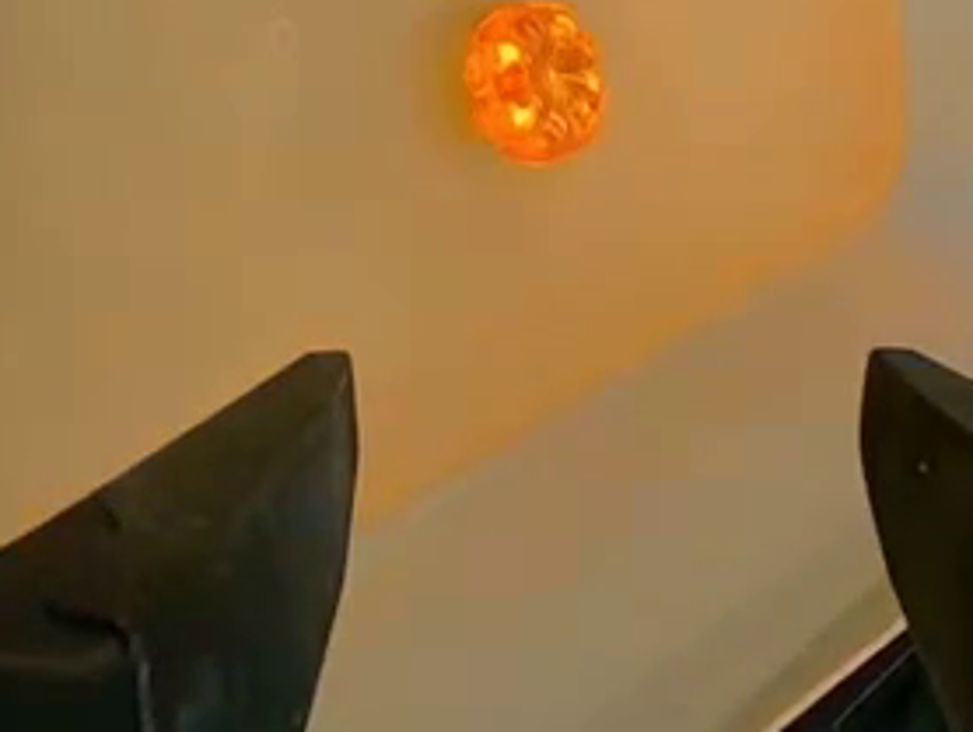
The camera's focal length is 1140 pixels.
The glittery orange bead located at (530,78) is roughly 22 mm across.
